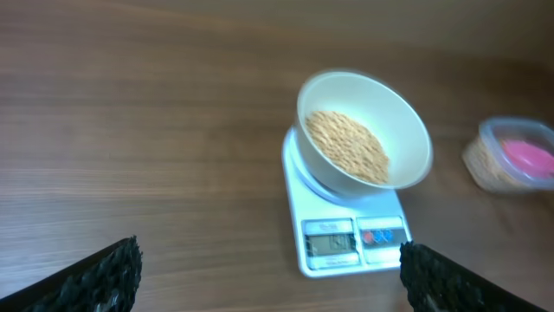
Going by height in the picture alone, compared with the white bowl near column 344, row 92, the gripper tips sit lower.
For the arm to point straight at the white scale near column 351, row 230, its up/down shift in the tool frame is 15.5 centimeters down.
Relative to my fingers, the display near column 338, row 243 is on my right.
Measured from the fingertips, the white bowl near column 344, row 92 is 32.4 centimeters away.
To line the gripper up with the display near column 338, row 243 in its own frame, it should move 7.0 centimeters right and 16.2 centimeters down.
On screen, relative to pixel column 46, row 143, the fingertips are lower.
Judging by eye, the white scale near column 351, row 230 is 33.7 centimeters from the camera.
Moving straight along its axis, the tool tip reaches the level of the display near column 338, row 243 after 17.7 centimeters.
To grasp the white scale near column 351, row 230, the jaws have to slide right.
